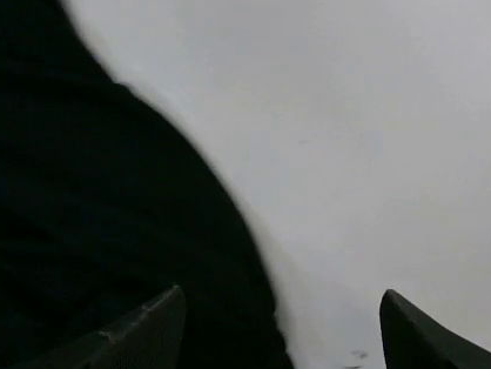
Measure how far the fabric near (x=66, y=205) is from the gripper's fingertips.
186 mm
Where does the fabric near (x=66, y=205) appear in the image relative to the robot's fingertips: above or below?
above
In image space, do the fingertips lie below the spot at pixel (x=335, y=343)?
no
